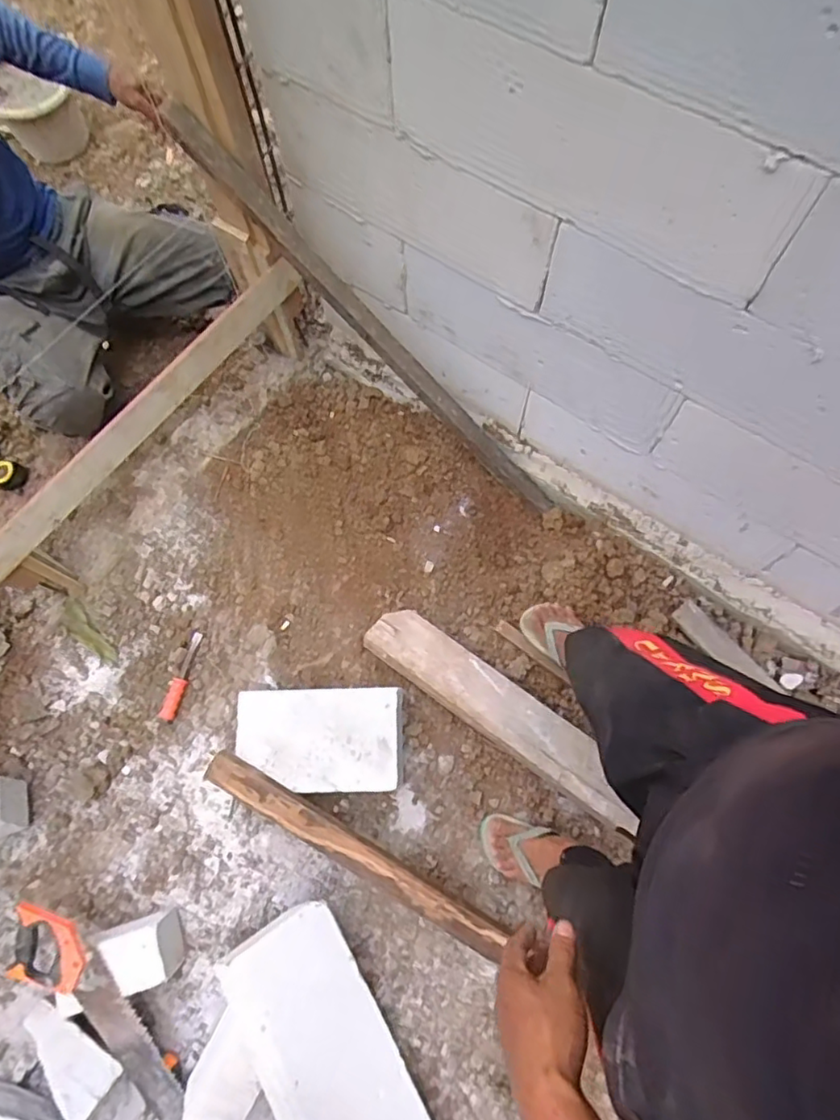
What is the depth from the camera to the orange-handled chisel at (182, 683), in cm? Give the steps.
Opposite edges: (197, 631), (165, 722)
Physical size parallel to the image plane: about 21.4 cm
Size in the image = sqrt((197 - 165)^2 + (722 - 631)^2) = 96 px
Focal length: about 600 px
Depth = focal length * physical size / size in the image = 600 * 21.4 / 96 = 133.8 cm
